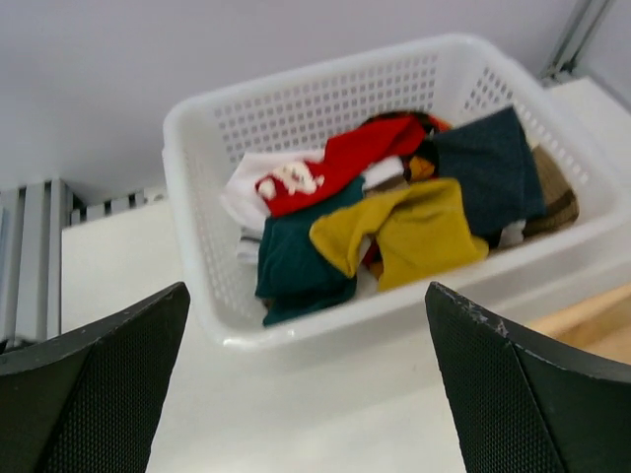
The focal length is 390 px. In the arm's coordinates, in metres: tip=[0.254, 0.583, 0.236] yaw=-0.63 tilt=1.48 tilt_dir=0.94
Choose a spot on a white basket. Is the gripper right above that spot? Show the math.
White basket: pixel (456, 78)
Going straight down, the gripper lands at: (314, 408)
Gap right in the image ≈ 0.161 m
Gap up in the image ≈ 0.325 m
Image right, in the arm's axes = (cos(yaw), sin(yaw)) = (cos(-0.63), sin(-0.63)) = (0.808, -0.589)
Image up, in the arm's axes = (-sin(yaw), cos(yaw)) = (0.589, 0.808)
Move = gap right × image right + gap up × image up = 0.161 × (0.808, -0.589) + 0.325 × (0.589, 0.808) = (0.322, 0.168) m
Goal = tip + move = (0.254, 0.583) + (0.322, 0.168) = (0.576, 0.751) m
Distance to move = √(0.322² + 0.168²) = 0.363 m
Lined up (within 0.02 m)? 0.363 ≥ 0.02, so no
